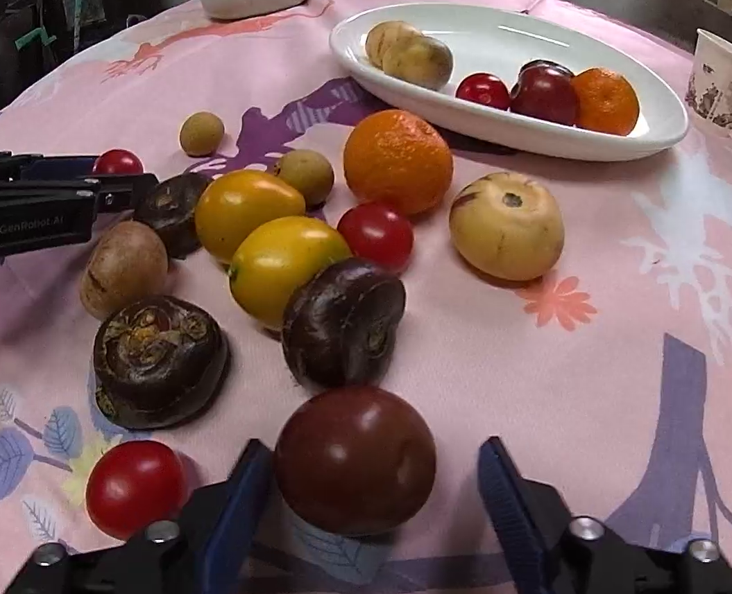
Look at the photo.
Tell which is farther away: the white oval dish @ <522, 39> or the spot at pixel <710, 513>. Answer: the white oval dish @ <522, 39>
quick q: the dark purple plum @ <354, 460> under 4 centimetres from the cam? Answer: nope
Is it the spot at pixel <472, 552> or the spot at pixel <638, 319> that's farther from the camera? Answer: the spot at pixel <638, 319>
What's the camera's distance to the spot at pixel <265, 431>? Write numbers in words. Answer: thirteen centimetres
